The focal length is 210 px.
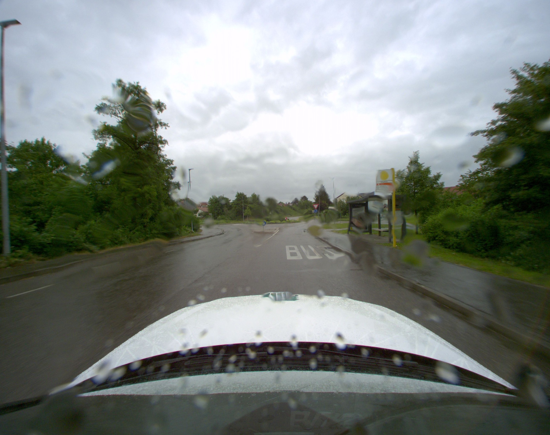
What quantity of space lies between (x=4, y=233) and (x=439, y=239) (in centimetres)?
1760

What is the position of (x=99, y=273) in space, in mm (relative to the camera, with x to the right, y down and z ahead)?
(-5629, 1753, 6444)

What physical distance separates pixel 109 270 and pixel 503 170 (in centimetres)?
1335

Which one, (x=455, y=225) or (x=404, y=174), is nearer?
(x=455, y=225)

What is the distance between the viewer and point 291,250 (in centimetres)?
988

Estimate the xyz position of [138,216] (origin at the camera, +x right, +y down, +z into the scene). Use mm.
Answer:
(-11323, 57, 16602)

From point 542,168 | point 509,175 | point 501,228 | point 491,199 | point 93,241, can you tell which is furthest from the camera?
point 93,241

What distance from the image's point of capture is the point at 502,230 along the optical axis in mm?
8105

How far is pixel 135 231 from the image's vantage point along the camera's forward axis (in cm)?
1533

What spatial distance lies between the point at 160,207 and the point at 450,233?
19.3 meters

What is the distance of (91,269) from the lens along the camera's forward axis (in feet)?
23.1

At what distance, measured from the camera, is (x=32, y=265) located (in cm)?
713

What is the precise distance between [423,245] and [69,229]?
16404 millimetres

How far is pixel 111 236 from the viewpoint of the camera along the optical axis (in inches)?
466

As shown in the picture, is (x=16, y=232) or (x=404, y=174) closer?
(x=16, y=232)

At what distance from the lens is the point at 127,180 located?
547 inches

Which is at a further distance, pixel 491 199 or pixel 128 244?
pixel 128 244

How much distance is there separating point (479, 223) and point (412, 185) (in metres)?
10.3

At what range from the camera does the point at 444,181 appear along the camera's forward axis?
17.4m

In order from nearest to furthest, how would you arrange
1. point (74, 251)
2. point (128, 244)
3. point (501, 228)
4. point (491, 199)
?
point (491, 199)
point (501, 228)
point (74, 251)
point (128, 244)

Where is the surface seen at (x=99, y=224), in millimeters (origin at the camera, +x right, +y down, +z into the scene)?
(-9937, 430, 11428)

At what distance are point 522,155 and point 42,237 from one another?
16513mm

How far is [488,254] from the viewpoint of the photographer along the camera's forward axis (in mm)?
8717
